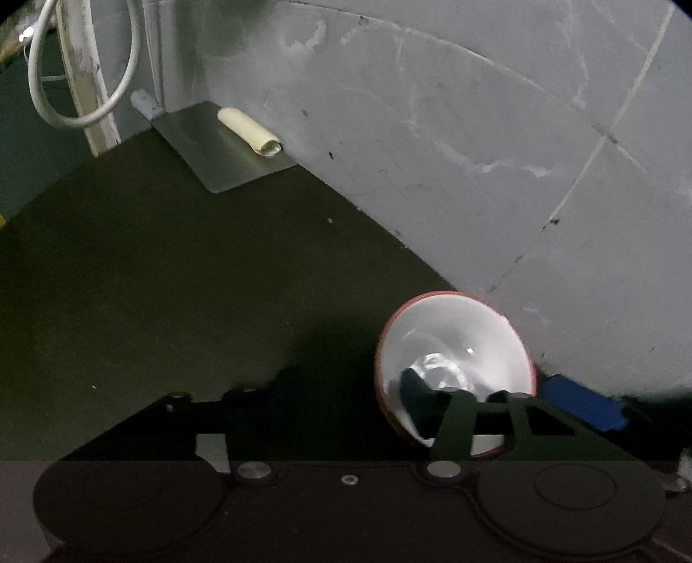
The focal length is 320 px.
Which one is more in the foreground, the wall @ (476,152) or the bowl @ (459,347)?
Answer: The nearer one is the wall.
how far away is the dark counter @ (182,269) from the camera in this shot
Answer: About 19.4 centimetres.
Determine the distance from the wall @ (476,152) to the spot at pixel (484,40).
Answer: ~6.3 centimetres
